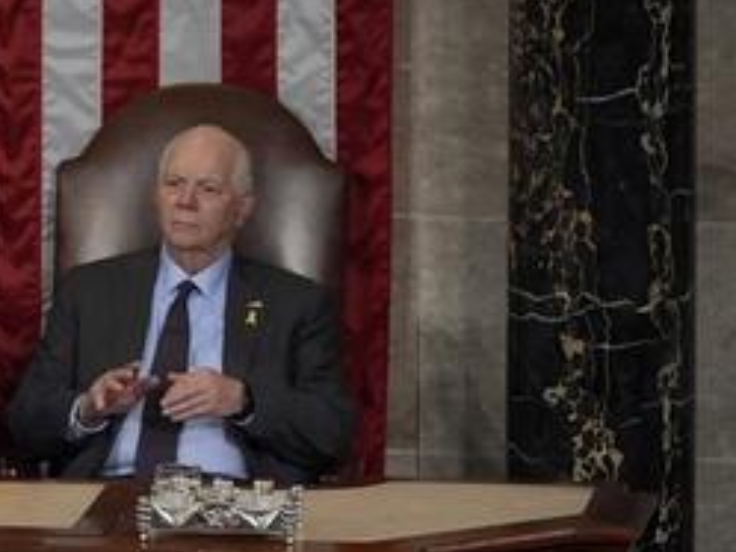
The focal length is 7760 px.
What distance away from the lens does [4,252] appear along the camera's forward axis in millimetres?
20337

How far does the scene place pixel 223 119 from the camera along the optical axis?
19427mm

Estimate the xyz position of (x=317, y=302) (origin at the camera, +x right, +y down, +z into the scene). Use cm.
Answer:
(-12, 6, 1833)

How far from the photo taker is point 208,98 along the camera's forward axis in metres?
19.6

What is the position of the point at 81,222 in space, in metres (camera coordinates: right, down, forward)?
(-0.72, -0.13, 19.57)

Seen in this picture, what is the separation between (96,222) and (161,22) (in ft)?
2.82

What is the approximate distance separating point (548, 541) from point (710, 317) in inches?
208

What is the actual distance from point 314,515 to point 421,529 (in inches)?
22.1

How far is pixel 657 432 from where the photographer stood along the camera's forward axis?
1874cm

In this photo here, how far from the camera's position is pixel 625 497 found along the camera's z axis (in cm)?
1572

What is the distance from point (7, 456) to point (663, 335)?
88.2 inches

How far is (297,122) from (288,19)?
2.39 feet

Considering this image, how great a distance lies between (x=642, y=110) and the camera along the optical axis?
1868 cm

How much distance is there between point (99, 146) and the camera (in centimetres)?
1962

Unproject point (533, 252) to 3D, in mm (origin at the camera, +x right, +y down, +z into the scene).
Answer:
(402, -57, 18918)

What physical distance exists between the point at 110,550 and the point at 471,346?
5959 millimetres

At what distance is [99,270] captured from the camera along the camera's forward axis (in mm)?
18710

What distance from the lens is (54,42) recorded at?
20.2m
